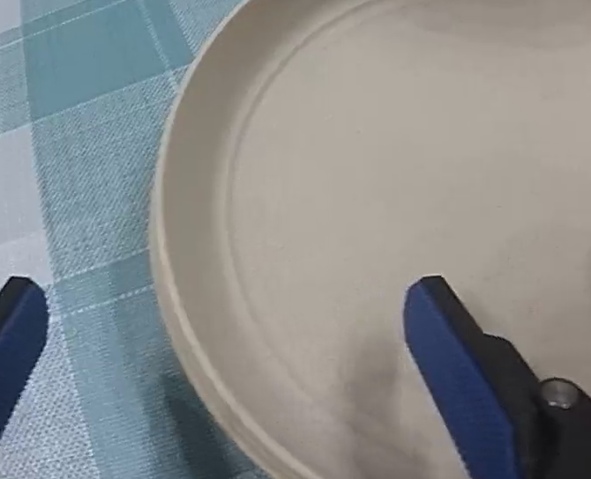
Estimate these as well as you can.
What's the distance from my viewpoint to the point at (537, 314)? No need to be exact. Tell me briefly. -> The depth is 6 inches.
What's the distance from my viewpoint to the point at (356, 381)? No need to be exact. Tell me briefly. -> The depth is 6 inches.
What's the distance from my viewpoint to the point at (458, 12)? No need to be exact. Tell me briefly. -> The depth is 7 inches.
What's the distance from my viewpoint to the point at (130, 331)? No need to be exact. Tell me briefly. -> The depth is 6 inches.
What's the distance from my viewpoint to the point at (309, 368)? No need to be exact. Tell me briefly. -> The depth is 6 inches.
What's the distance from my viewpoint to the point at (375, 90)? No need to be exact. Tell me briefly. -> The depth is 7 inches.
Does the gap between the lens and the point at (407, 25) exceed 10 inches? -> no
